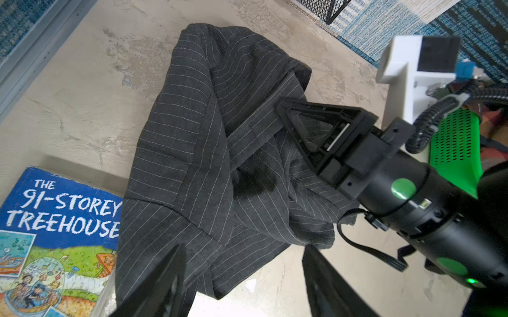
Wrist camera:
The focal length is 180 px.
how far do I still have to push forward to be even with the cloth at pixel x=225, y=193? 0.106 m
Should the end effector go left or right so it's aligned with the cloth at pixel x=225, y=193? left
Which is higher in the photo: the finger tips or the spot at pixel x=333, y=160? the spot at pixel x=333, y=160
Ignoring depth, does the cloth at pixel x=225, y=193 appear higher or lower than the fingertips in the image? higher
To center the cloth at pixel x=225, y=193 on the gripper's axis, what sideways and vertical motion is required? left 0.021 m, then down 0.045 m
